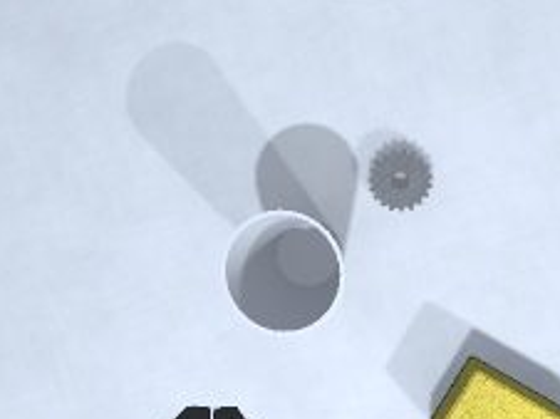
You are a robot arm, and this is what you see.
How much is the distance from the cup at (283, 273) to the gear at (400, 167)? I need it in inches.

4.8 inches

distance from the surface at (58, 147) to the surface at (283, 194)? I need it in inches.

8.3 inches

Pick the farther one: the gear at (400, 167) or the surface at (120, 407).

the surface at (120, 407)

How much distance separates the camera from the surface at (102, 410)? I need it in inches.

19.1 inches

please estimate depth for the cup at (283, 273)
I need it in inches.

17.2 inches

